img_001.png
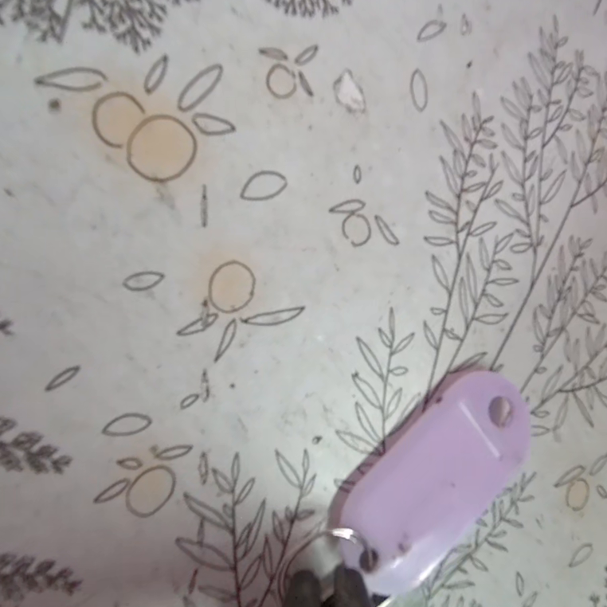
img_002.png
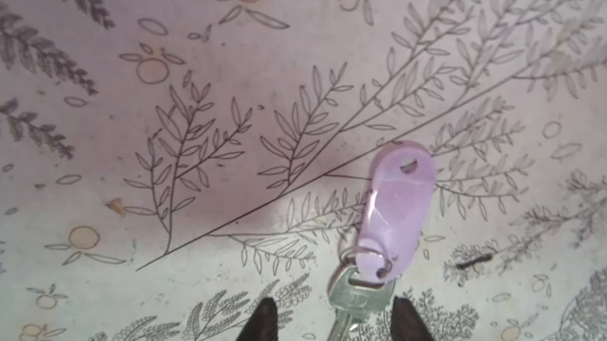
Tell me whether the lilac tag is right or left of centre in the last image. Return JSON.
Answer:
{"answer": "right"}
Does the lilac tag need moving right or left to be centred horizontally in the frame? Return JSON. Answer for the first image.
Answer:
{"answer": "left"}
